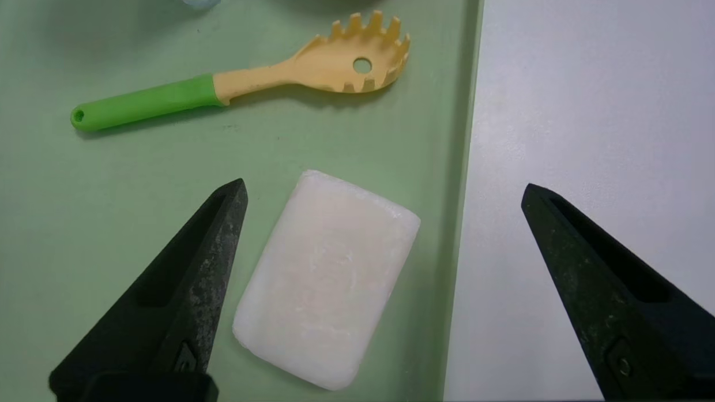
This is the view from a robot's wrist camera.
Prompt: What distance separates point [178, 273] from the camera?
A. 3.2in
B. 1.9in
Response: A

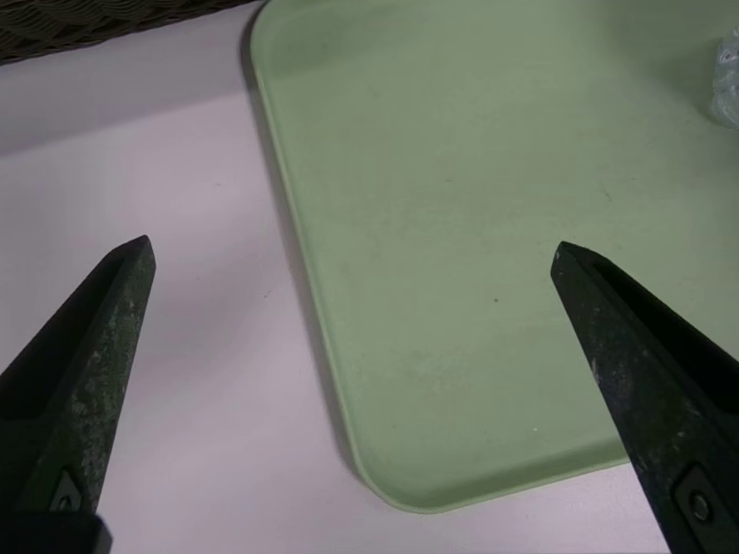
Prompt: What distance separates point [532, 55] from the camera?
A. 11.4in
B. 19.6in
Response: A

